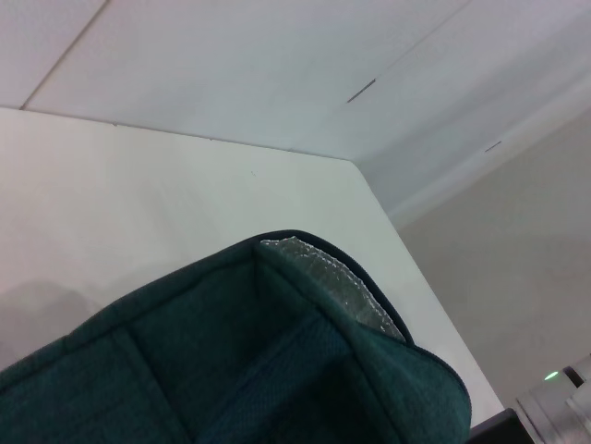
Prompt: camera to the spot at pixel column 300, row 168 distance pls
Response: about 76.0 cm

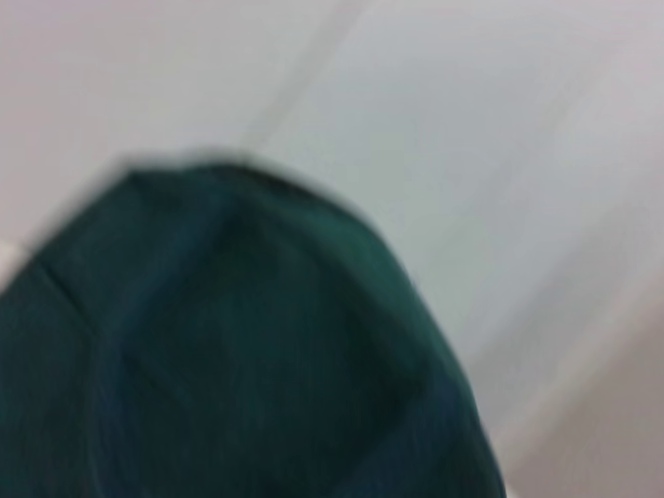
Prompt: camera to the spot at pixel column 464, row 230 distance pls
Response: about 88.3 cm

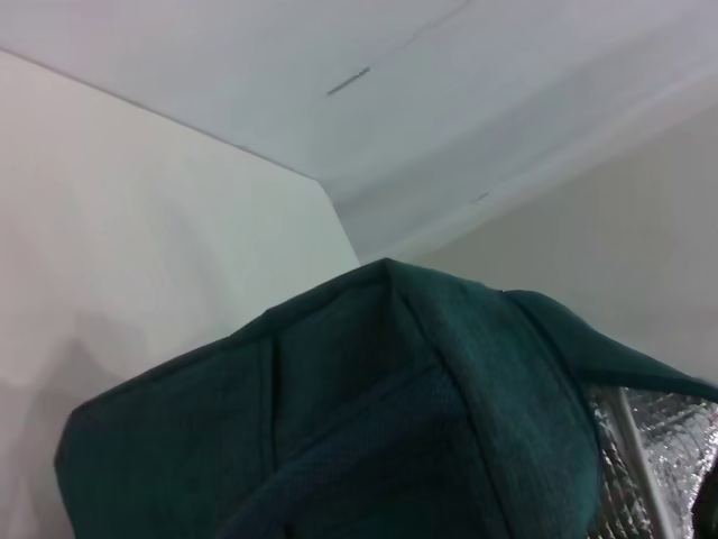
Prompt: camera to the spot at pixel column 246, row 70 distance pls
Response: about 53.9 cm

